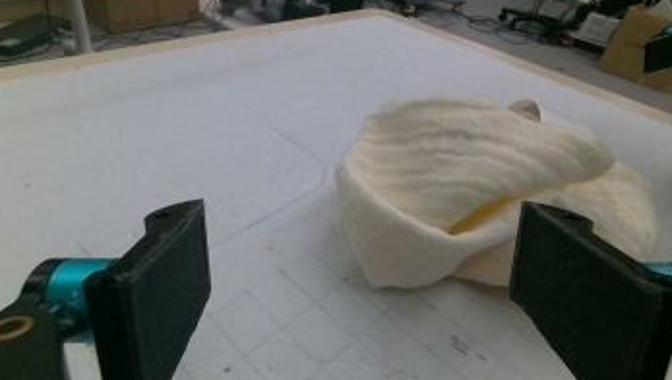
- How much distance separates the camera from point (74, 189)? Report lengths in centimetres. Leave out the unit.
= 21.8
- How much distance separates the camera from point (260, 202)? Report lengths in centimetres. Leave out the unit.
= 23.2
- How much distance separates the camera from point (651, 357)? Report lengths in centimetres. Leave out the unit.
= 6.5
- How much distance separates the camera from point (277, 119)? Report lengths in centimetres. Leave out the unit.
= 31.0
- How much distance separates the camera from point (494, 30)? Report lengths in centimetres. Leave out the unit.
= 306.0
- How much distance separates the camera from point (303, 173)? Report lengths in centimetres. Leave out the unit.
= 26.0
